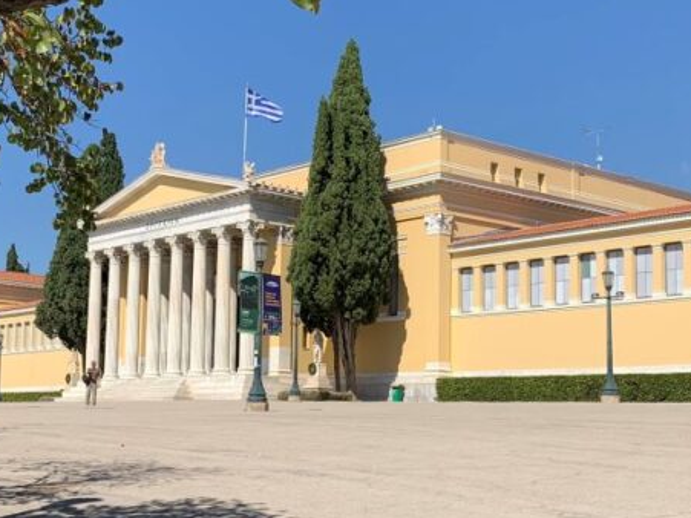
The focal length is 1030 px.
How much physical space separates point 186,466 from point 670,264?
27828 millimetres

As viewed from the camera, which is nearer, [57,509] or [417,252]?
[57,509]

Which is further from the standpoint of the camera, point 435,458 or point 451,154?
point 451,154

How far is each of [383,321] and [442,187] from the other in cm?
633

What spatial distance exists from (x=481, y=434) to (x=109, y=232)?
3921 cm

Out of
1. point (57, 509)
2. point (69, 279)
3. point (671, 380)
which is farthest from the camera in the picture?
point (69, 279)

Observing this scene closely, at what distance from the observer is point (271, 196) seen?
150 feet

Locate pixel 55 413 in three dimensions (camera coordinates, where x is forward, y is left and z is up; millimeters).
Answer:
(28952, 8331, -4429)

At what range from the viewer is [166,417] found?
2468 centimetres

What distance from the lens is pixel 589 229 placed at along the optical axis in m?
38.6

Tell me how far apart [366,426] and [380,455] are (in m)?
6.02

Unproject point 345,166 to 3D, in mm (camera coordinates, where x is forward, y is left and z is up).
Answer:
(41183, 33, 3661)

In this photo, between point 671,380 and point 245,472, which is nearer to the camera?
point 245,472

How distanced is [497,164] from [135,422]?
2778 cm

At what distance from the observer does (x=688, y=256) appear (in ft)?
119

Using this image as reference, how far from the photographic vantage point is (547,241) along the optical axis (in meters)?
39.7

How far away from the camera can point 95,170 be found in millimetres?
7545

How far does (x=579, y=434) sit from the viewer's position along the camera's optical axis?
16.3 meters

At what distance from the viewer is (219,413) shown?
27574mm

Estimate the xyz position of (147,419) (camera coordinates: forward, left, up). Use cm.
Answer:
(2377, 464, -376)

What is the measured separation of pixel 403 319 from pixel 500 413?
19.5m

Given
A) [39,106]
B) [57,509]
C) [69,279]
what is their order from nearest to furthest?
1. [39,106]
2. [57,509]
3. [69,279]

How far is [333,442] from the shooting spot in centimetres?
1561
